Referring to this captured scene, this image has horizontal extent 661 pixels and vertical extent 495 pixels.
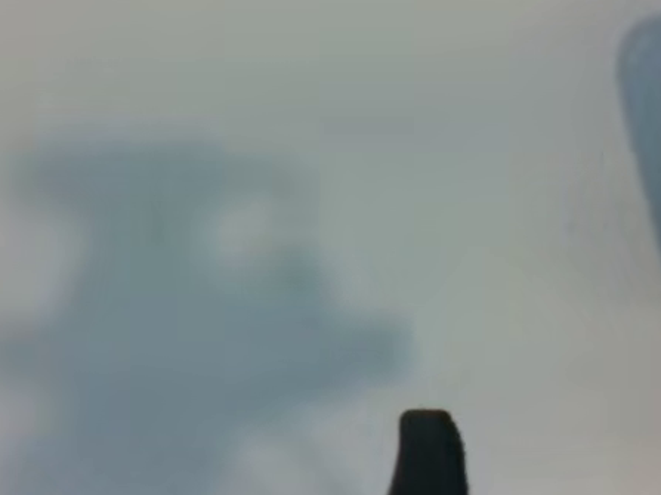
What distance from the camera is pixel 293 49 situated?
418 millimetres

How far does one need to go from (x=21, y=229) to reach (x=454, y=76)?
245 millimetres

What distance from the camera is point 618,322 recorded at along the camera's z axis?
0.371 metres

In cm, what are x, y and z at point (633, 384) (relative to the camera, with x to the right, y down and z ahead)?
(14.2, 6.4, 36.4)

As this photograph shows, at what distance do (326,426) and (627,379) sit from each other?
144 mm

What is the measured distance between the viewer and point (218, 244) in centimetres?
39.7

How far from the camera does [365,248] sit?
38.9 centimetres

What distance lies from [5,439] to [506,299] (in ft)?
0.839

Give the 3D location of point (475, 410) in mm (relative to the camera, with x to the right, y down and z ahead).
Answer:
(69, 77, 368)

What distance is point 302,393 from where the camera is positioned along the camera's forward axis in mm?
376

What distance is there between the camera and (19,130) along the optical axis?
42.1cm

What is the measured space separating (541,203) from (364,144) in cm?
9.6

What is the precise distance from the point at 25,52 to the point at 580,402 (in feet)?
1.149

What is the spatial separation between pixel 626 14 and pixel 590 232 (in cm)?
12.3

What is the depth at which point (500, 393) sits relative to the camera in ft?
1.208

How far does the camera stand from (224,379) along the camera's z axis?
381 mm

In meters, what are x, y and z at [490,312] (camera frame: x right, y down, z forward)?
(0.078, 0.032, 0.377)

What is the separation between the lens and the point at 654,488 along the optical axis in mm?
354
